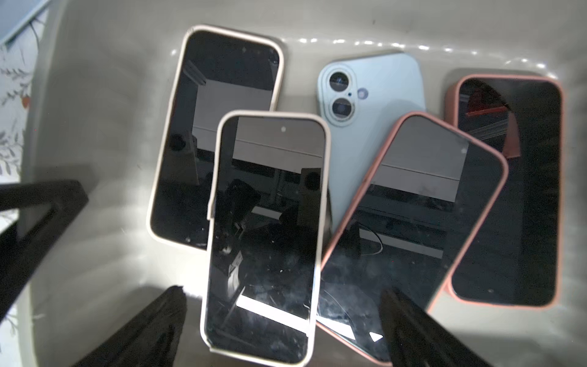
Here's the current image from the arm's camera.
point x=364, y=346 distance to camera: 144 millimetres.
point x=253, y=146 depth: 136 millimetres.
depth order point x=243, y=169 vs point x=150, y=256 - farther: Point x=150, y=256.
